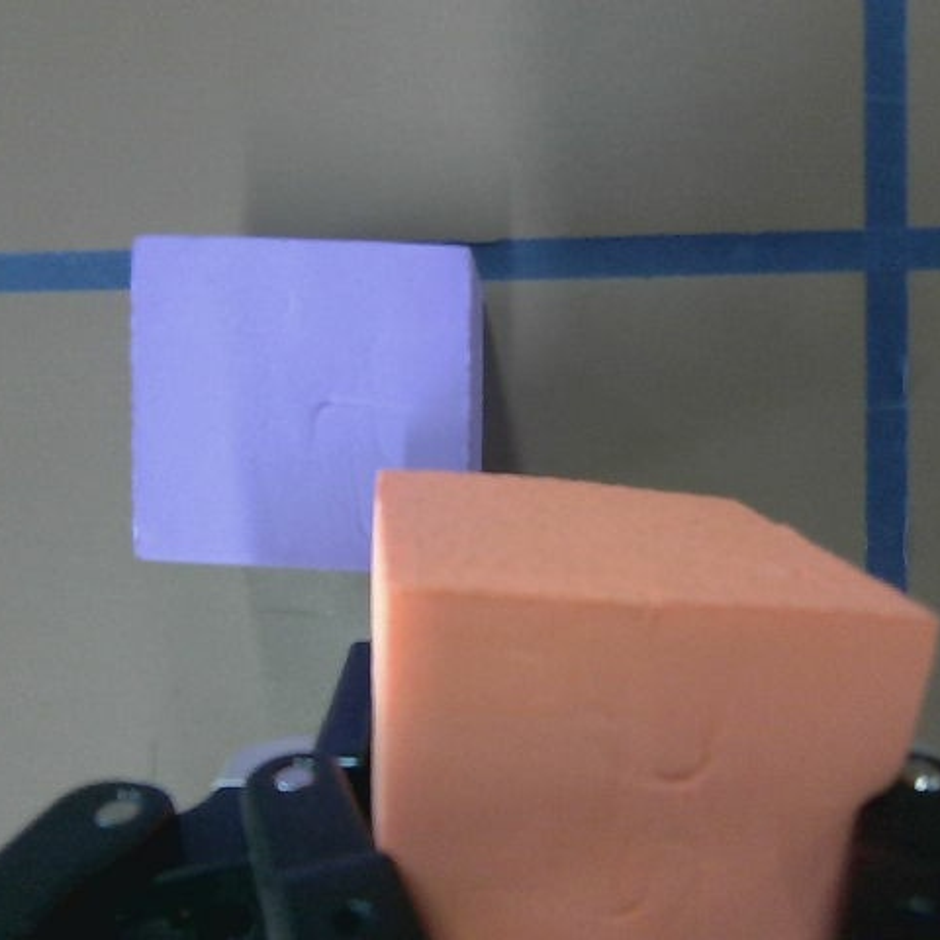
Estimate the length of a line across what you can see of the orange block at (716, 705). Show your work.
True size ~ 5.6 cm
Edge pixels: (375, 705), (919, 705)
Size in pixels = 919 - 375 = 544 px
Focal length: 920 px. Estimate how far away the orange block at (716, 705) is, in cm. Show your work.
Distance = focal length * true size / size in pixels = 920 * 5.6 / 544 = 9.5 cm
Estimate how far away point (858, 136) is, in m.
0.21
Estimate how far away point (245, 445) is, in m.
0.16
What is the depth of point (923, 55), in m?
0.21
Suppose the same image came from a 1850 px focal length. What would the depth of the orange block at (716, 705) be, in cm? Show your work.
Distance = focal length * true size / size in pixels = 1850 * 5.6 / 544 = 19.0 cm
